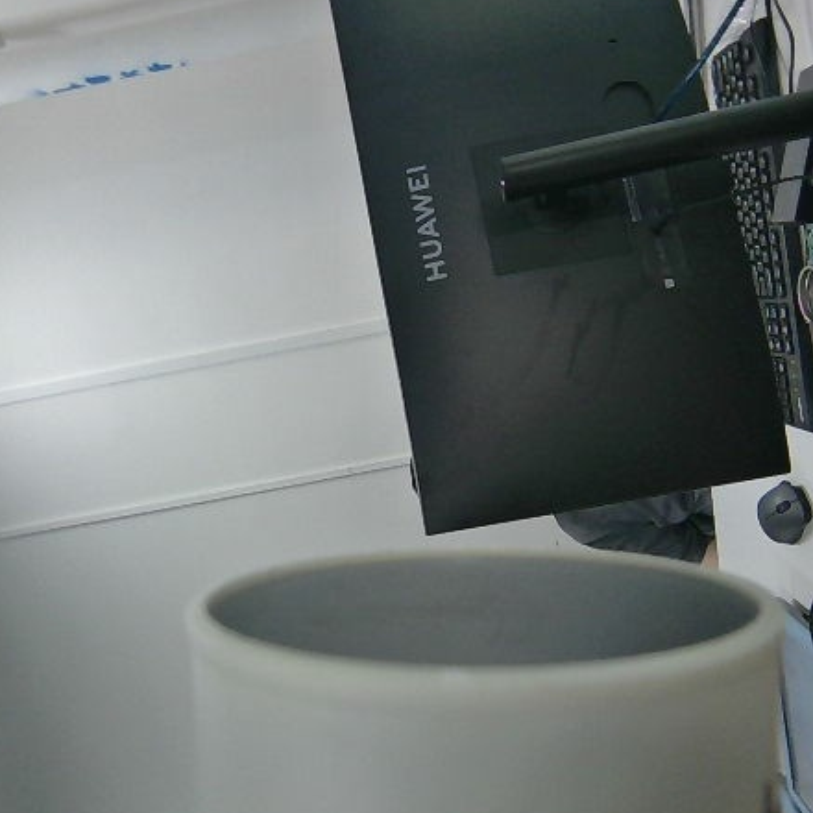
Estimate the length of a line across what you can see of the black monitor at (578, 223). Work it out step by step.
Physical size ≈ 31.1 cm
Opposite edges: (377, 260), (728, 197)
Apparent size = √((728 − 377)² + (260 − 197)²) = 357 px
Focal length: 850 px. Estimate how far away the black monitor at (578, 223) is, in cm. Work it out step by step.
Depth = focal length × physical size ÷ apparent size = 850 × 31.1 ÷ 357 = 74.0 cm
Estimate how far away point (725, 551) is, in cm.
138.2
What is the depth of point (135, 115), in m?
2.399
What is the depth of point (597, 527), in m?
1.641
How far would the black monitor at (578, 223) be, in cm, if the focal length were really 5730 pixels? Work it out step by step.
Depth = focal length × physical size ÷ apparent size = 5730 × 31.1 ÷ 357 = 499.2 cm
